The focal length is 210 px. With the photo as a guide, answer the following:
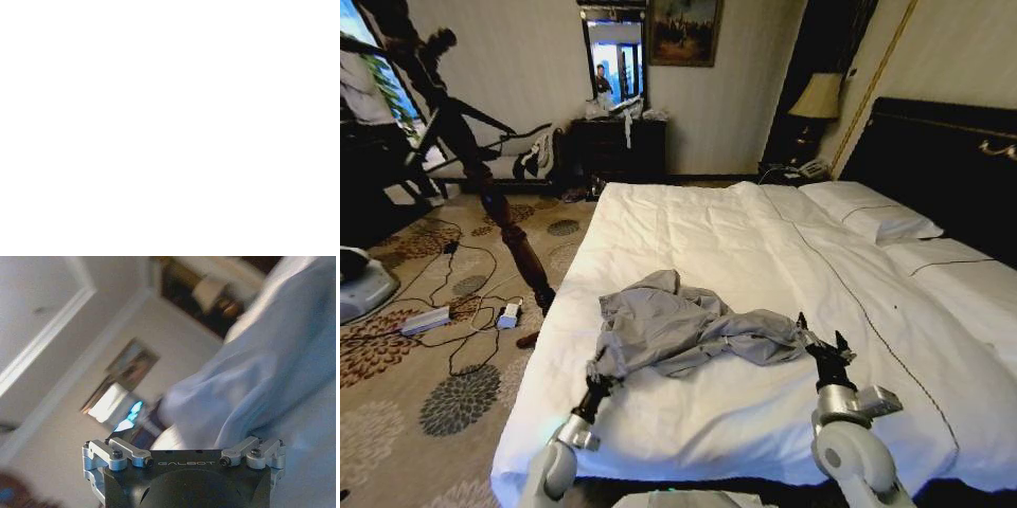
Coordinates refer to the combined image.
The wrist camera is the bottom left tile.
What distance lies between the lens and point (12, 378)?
103.33 inches

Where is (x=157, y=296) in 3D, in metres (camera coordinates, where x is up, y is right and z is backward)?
(1.744, -0.226, -4.045)

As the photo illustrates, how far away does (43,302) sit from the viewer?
8.008 ft

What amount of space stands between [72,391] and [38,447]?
3.539 ft

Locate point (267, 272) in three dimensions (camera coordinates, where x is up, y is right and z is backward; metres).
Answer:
(1.167, 1.016, -2.125)

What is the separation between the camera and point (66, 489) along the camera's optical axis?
3.382m

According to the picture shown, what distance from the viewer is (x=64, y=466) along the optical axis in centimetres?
343.8

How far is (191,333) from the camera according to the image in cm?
397.2

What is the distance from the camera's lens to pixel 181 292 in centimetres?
389.6

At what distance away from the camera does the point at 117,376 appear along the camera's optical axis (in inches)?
147.20

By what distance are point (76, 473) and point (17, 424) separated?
4.048 feet

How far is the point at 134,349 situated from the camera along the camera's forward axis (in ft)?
12.624

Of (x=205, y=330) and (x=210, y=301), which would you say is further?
(x=205, y=330)

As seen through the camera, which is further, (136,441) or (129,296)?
(129,296)

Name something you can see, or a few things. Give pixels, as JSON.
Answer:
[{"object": "shirt", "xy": [252, 376]}]

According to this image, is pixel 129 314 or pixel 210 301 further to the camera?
pixel 129 314

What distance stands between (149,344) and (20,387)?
6.959ft

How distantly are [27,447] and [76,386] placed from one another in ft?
4.204
